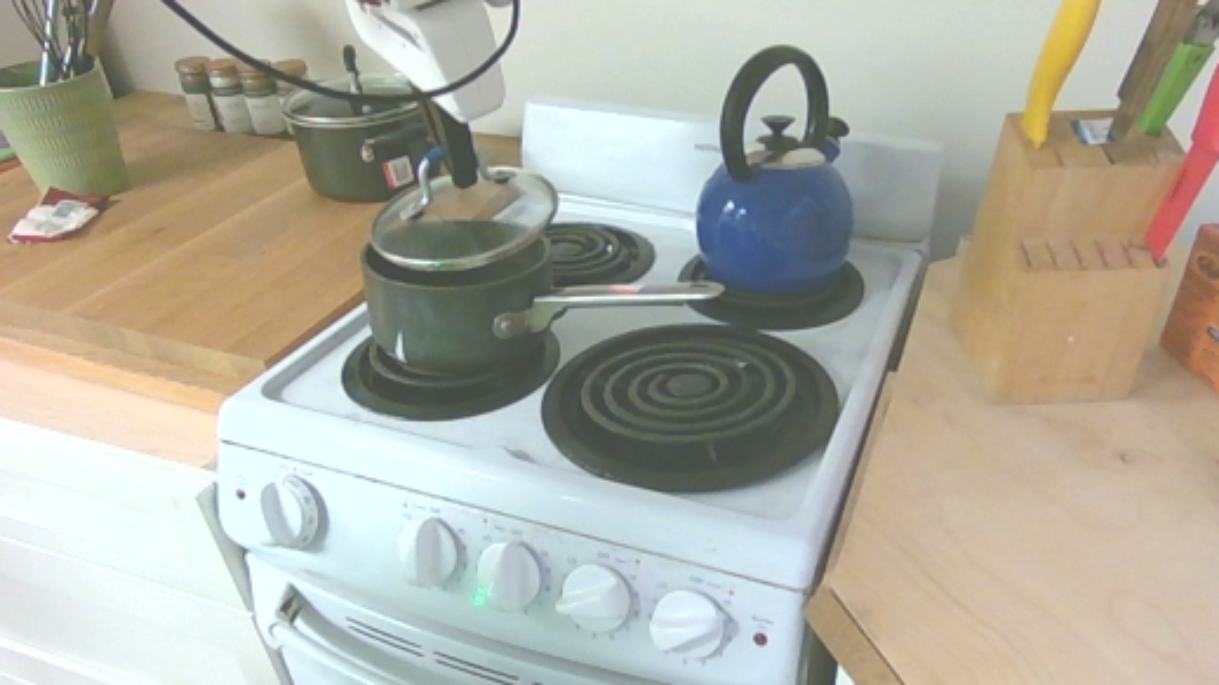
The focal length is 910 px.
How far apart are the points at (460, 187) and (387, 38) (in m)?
0.121
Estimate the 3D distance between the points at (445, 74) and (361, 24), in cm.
17.7
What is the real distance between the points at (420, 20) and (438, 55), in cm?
2.3
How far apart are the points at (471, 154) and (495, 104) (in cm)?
11.4
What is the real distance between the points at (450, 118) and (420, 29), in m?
0.120
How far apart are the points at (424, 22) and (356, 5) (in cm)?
16.4
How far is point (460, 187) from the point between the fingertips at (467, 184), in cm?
1.3
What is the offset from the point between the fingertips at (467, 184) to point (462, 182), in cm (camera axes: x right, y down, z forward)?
-0.1, 0.1, -1.4
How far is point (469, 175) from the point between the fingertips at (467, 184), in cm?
1.6
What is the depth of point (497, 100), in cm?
60.7
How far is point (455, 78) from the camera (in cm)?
58.4
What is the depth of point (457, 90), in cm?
58.8
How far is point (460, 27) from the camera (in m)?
0.573
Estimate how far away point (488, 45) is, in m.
0.586
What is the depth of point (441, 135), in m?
0.693
